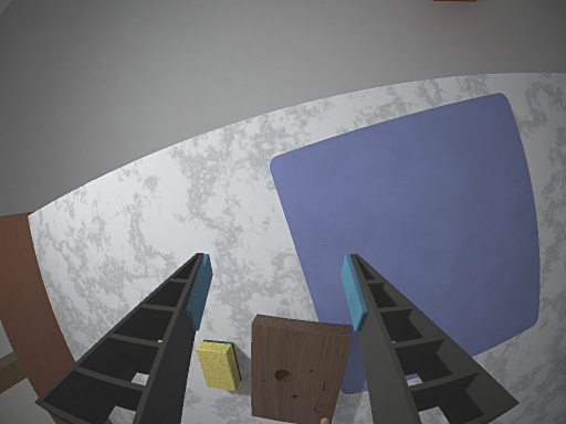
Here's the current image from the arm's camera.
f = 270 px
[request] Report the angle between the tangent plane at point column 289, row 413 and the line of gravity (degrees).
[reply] about 90°
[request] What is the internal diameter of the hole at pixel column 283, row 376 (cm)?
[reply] about 3 cm
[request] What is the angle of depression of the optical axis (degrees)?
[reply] about 78°
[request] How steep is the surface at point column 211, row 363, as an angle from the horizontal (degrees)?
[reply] about 0°
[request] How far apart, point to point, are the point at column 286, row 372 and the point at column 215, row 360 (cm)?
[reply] about 12 cm
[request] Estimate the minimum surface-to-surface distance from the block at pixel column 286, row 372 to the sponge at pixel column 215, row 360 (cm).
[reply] about 3 cm
